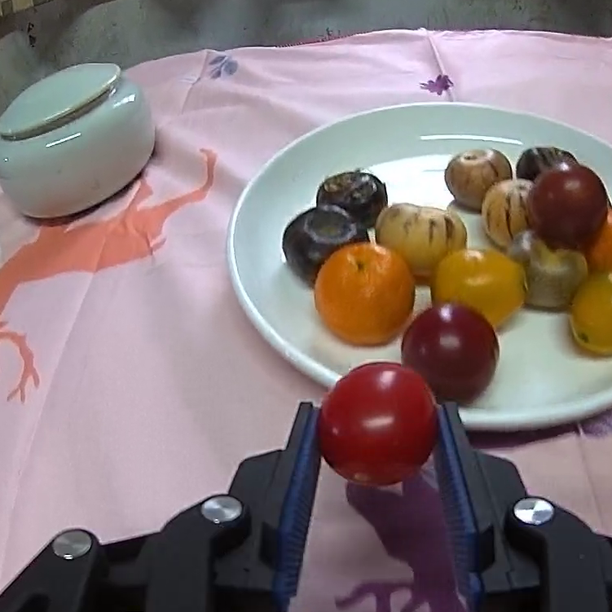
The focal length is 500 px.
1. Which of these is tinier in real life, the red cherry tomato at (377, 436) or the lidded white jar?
the red cherry tomato
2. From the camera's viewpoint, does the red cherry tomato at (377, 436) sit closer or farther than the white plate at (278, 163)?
closer
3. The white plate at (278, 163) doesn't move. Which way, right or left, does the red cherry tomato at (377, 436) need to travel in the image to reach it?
left
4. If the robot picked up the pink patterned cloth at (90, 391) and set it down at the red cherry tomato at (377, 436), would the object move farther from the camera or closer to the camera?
closer
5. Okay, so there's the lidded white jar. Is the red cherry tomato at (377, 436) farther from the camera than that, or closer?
closer
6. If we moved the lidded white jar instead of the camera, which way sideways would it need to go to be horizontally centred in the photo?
right
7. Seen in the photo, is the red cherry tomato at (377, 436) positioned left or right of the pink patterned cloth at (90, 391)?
right
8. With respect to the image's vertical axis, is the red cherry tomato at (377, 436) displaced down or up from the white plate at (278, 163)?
down
